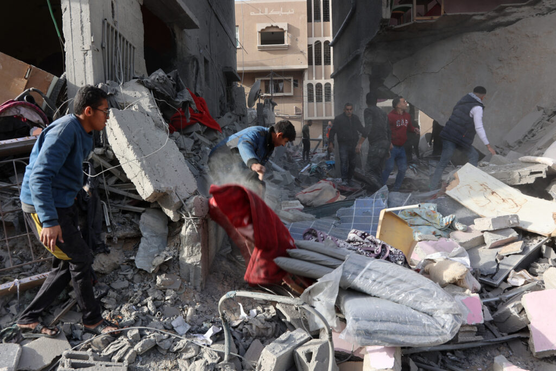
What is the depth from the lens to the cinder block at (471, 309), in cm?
295.7
